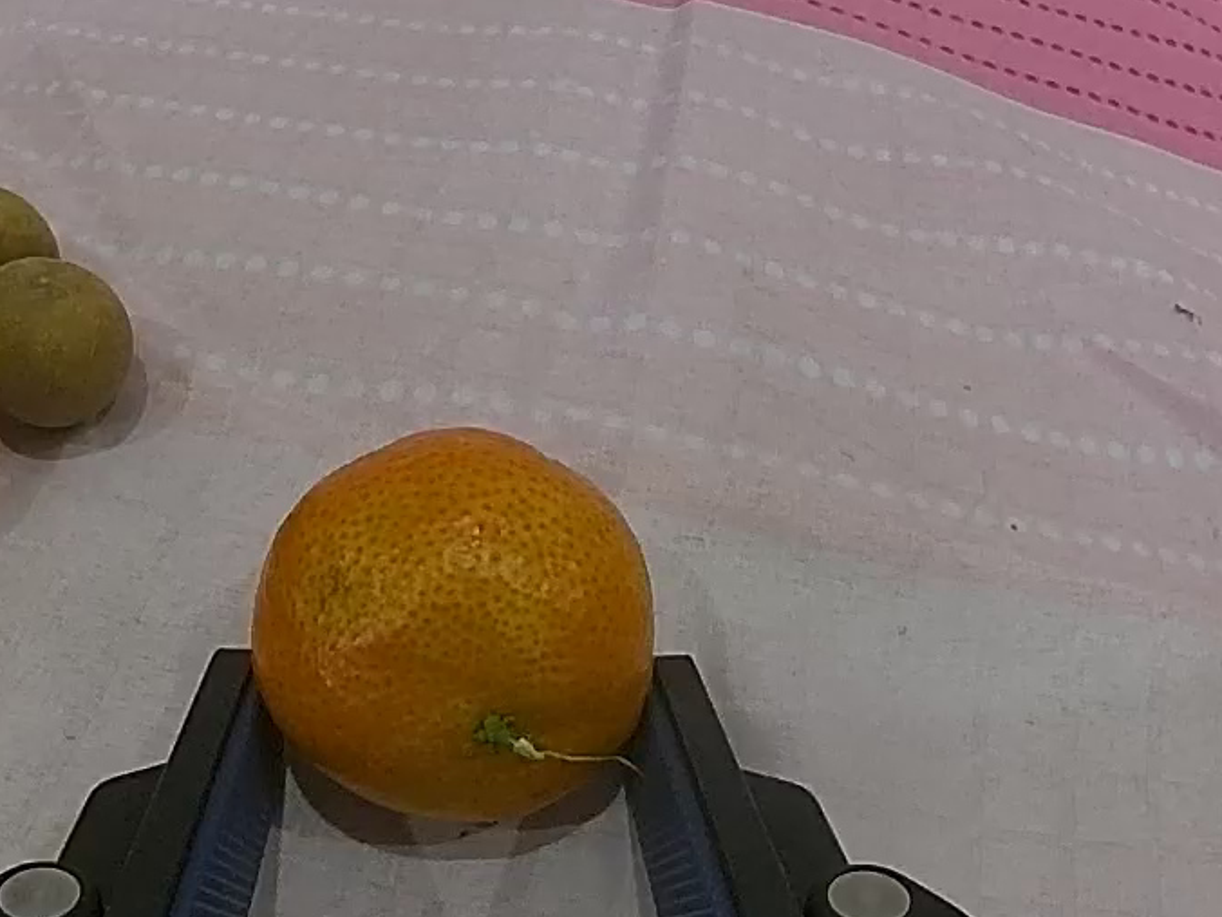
Does a rightward nudge carry the cloth at (1190, 424) away from the centre or toward the centre of the image?

Away from the centre

Which way should the camera pan to push the cloth at (1190, 424) further from the centre of the view, left or right?

Left

